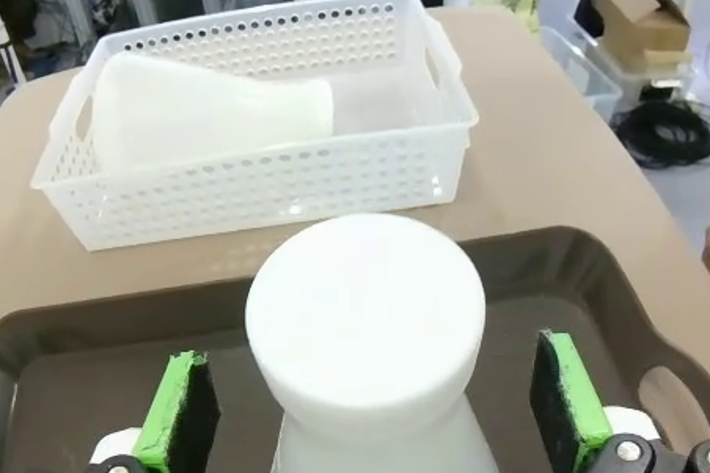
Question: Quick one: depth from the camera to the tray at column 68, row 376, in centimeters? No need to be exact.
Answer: Approx. 31 centimeters

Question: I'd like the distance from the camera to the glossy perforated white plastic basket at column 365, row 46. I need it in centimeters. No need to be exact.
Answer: Approx. 50 centimeters

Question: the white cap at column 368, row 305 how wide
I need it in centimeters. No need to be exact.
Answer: Approx. 5 centimeters

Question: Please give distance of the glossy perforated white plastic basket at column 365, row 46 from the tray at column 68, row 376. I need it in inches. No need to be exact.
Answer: Approx. 14 inches

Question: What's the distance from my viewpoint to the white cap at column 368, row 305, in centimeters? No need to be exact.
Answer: Approx. 12 centimeters

